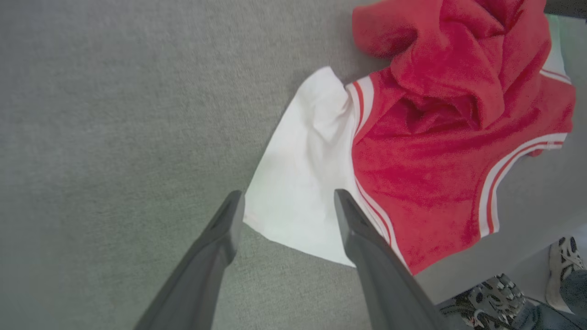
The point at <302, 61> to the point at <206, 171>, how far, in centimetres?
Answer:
10.9 centimetres
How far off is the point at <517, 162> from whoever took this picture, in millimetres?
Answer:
232 millimetres
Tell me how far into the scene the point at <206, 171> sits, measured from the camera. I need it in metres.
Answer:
0.156 metres
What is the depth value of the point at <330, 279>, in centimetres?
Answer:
18.3 centimetres
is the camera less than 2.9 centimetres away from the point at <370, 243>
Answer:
no
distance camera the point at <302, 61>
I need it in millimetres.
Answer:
172 millimetres
